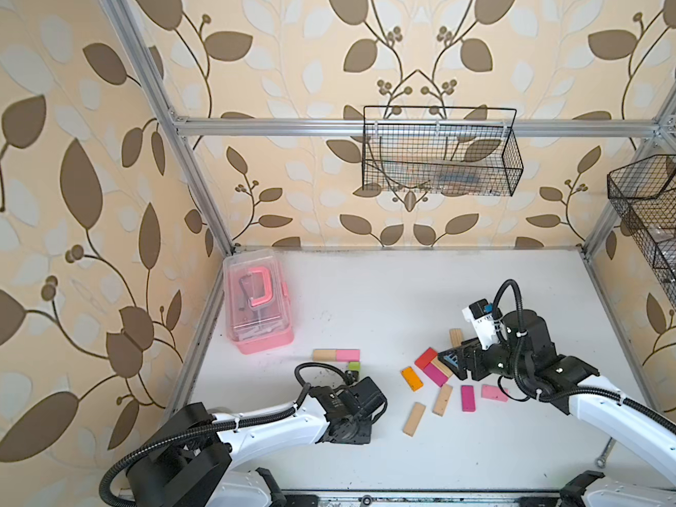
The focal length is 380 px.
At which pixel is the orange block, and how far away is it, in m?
(415, 383), 0.932 m
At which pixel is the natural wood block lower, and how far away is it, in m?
(417, 411), 0.890 m
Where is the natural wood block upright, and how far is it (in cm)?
(444, 393), 91.7 cm
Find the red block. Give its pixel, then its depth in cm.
(422, 361), 96.8 cm
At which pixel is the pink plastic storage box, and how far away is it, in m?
(257, 296), 0.960 m
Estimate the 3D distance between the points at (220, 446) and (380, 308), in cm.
51.9
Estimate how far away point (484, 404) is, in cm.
90.5
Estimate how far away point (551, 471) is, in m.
0.805
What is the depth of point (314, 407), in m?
0.593
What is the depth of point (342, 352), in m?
0.985
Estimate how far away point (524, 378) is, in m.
0.623
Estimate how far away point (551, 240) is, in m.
1.243
